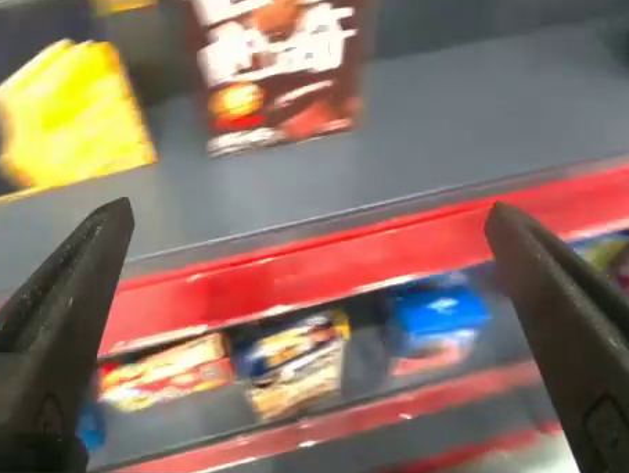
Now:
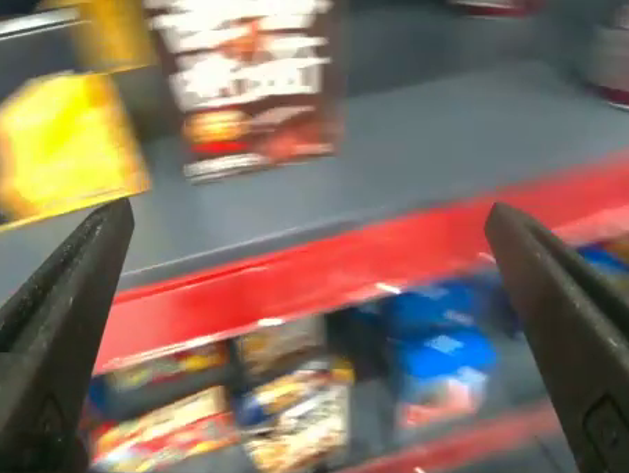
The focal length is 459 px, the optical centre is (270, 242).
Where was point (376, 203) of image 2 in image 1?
[397, 191]
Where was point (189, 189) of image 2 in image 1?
[205, 163]
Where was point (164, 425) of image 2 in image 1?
[165, 368]
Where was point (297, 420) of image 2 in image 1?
[295, 373]
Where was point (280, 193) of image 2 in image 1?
[298, 173]
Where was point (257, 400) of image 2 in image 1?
[258, 353]
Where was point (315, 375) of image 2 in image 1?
[314, 330]
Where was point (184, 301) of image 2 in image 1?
[193, 290]
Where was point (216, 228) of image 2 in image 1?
[232, 210]
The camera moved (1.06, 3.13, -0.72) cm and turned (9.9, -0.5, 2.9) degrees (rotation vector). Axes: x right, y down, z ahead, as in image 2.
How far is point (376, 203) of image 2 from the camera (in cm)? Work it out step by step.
Match in image 1: (397, 191)
Lens distortion: small
Corrected for the turn = (397, 191) rotated by (-9.9, 0.5, -2.9) degrees = (400, 264)
Shift in y = 264 - 203 = 61 px
Pixels from centre = 264 - 242 = 22 px
Depth = (focal length · move down - pixels from centre · move ahead) / shift = (459 · 3.13 - 22 · (-0.72)) / 61 = (1436.67 - (-15.84)) / 61 = 1452.51 / 61 = 23.8 cm
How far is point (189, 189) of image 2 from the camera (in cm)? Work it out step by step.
Match in image 1: (205, 163)
Lens distortion: small
Corrected for the turn = (205, 163) rotated by (-9.9, 0.5, -2.9) degrees = (208, 246)
Shift in y = 246 - 189 = 57 px
Pixels from centre = 246 - 242 = 4 px
Depth = (focal length · move down - pixels from centre · move ahead) / shift = (459 · 3.13 - 4 · (-0.72)) / 57 = (1436.67 - (-2.88)) / 57 = 1439.55 / 57 = 25.3 cm
